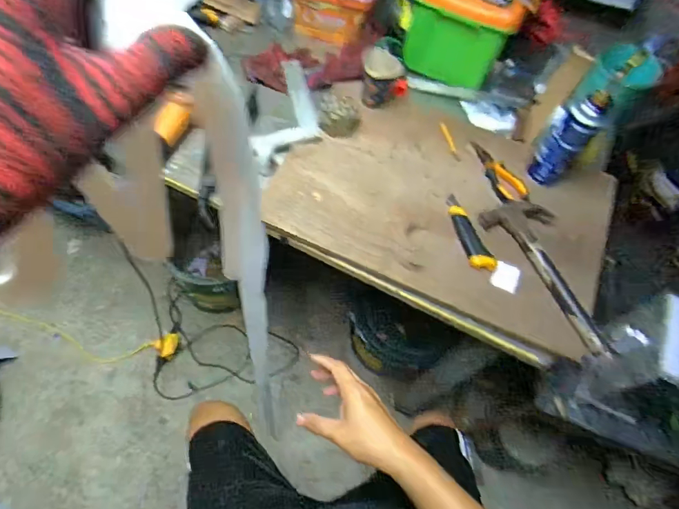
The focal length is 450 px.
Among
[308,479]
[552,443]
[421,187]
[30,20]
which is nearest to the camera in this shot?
[30,20]

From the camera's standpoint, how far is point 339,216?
83.2 cm

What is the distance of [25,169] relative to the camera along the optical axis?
0.14 m

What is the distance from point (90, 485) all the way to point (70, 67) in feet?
4.60

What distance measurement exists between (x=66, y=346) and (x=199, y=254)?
50.1cm

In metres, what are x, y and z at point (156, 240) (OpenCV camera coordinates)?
(-0.602, -0.045, 1.424)

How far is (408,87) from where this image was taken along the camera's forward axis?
1.00m

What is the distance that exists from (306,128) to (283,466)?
39.04 inches

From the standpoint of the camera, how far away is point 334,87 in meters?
0.97

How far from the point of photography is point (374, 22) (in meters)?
1.14

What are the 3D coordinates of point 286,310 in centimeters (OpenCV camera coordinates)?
(-18.1, 19.0, 148.7)

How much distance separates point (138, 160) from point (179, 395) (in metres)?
0.75

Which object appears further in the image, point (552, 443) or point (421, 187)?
point (552, 443)

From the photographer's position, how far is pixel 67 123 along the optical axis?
0.15 m

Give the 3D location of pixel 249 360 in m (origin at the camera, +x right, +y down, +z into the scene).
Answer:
(-0.302, 0.352, 1.455)

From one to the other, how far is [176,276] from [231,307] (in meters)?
0.21

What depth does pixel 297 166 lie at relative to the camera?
2.887 ft

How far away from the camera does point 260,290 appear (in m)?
1.43

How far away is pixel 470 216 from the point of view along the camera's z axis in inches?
33.03

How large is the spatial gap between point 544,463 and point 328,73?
1134 millimetres

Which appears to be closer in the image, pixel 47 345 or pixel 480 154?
pixel 480 154

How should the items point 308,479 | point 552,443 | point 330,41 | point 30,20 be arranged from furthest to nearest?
1. point 308,479
2. point 552,443
3. point 330,41
4. point 30,20

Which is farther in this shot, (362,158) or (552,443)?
(552,443)
